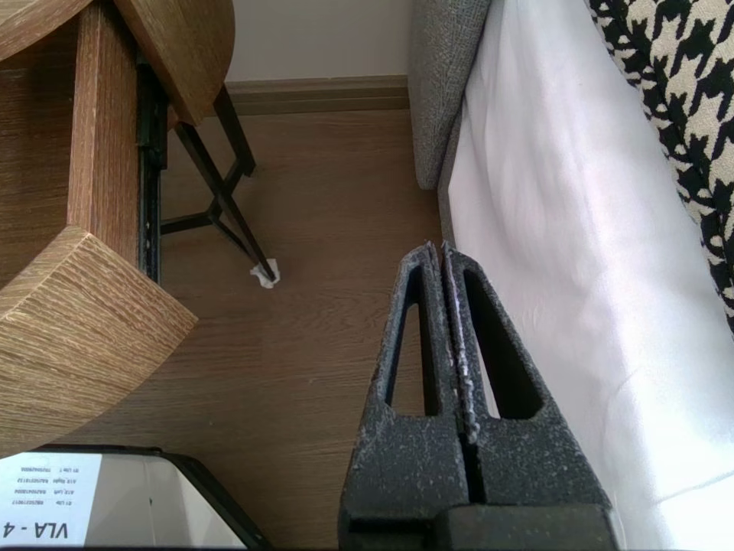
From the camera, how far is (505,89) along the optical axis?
0.234 m

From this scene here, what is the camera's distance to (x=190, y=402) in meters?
0.836

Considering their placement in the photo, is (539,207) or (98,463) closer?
(539,207)

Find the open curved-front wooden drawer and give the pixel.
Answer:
[36,330]

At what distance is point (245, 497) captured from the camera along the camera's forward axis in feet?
2.581

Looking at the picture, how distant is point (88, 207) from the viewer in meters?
0.210

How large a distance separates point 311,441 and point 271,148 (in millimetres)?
573

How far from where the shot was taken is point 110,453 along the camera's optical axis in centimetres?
56.9

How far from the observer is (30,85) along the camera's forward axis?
1.109 ft

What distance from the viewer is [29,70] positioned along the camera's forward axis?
34.0cm

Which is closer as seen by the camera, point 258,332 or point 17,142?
point 17,142

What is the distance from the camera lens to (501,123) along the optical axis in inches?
9.48

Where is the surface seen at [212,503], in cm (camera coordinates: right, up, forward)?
(-17.0, -25.4, 55.3)

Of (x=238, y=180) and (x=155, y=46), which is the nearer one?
(x=155, y=46)

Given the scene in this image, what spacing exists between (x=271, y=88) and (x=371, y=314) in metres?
0.520

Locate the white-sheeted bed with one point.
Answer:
(570, 230)

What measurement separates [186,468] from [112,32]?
0.475 meters

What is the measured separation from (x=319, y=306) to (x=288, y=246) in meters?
0.134

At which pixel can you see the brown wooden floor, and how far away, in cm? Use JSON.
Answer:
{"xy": [326, 192], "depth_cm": 96.4}

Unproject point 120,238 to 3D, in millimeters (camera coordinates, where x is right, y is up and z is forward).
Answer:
(-112, 17, 231)
